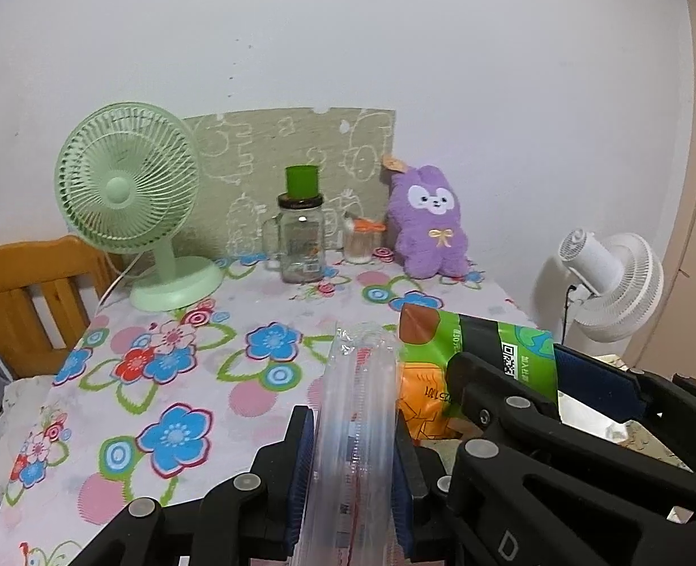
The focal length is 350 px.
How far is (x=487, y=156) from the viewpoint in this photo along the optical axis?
67.4 cm

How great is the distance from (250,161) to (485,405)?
61.6cm

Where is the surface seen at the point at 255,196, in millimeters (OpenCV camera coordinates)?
(-173, -167, 634)

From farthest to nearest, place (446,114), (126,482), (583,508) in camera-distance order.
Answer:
1. (446,114)
2. (126,482)
3. (583,508)

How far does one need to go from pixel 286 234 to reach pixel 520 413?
494 millimetres

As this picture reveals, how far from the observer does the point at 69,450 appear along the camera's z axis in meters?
0.252

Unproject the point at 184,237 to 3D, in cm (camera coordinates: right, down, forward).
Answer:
(-32.4, -9.7, 63.9)

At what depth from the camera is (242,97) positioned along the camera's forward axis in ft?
1.782

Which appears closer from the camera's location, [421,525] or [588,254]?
[421,525]

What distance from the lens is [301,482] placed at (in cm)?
7.7

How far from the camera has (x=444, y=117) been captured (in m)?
0.624

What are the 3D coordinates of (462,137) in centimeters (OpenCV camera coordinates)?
(23.2, -30.4, 64.8)

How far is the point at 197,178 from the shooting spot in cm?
41.9

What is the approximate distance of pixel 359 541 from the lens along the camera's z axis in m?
0.079

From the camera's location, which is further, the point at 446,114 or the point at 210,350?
the point at 446,114

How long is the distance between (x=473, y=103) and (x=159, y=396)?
737mm

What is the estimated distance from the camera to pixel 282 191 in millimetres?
642

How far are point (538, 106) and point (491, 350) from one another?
0.763 metres

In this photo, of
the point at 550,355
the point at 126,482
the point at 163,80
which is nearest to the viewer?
the point at 550,355

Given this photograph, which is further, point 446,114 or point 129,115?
point 446,114

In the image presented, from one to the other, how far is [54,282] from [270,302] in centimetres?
53.0

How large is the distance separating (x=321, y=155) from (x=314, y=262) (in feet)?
0.708

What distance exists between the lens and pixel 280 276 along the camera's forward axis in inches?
23.65
